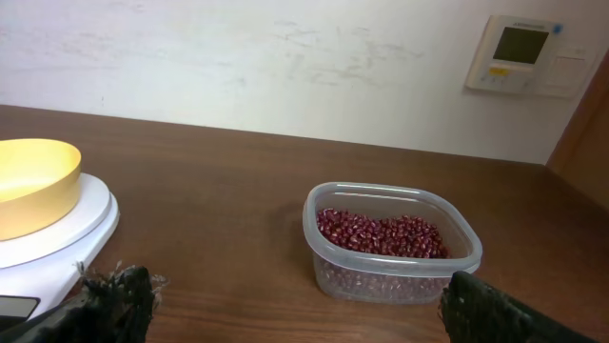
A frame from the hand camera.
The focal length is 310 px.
Hit the scale at 41,255 sideways toward the farthest side edge of the frame. Which way is that, left or right?
=> right
Suppose the picture is shown in a mirror. Does the scale at 41,255 then appear on the left?
=> no
